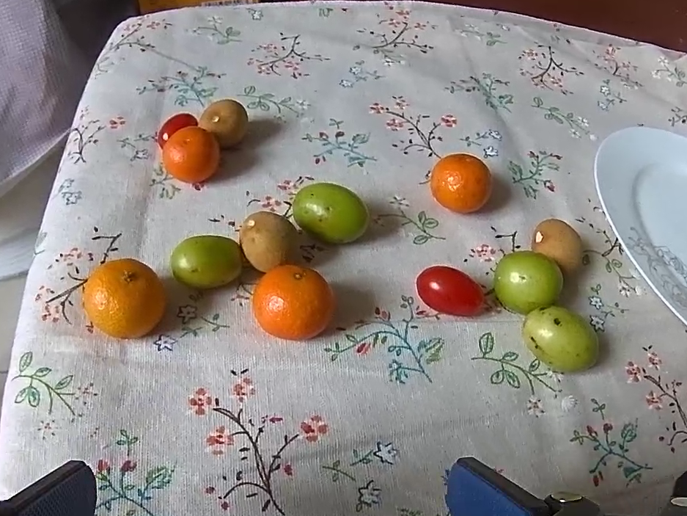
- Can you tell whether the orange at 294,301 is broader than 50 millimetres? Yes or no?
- no
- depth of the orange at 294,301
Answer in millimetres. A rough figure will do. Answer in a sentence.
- The distance from the camera to the orange at 294,301 is 215 millimetres.
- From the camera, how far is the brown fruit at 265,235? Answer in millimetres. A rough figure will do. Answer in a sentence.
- The picture puts the brown fruit at 265,235 at a depth of 232 millimetres.
